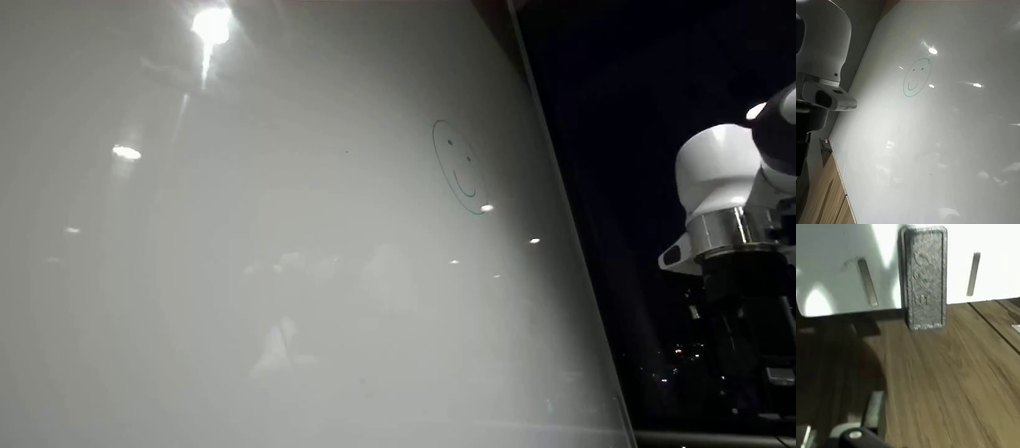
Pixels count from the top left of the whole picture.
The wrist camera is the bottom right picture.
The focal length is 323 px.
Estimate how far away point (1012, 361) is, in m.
0.759
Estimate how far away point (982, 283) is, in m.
0.424
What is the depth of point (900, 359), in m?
0.771
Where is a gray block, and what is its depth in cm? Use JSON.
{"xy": [925, 278], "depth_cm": 39.2}
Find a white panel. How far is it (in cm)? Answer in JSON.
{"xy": [828, 259], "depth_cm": 39.0}
